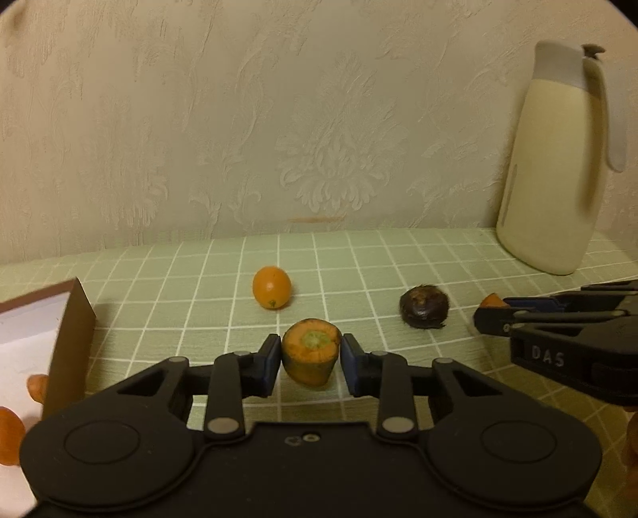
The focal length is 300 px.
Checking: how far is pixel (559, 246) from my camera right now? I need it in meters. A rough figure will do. 0.25 m.
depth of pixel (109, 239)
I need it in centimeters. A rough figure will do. 34 cm.
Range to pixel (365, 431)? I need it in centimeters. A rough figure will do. 6 cm.
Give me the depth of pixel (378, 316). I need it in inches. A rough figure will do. 9 in.
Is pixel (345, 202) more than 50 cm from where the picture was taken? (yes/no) No.
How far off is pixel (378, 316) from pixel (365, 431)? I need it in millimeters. 171 mm.
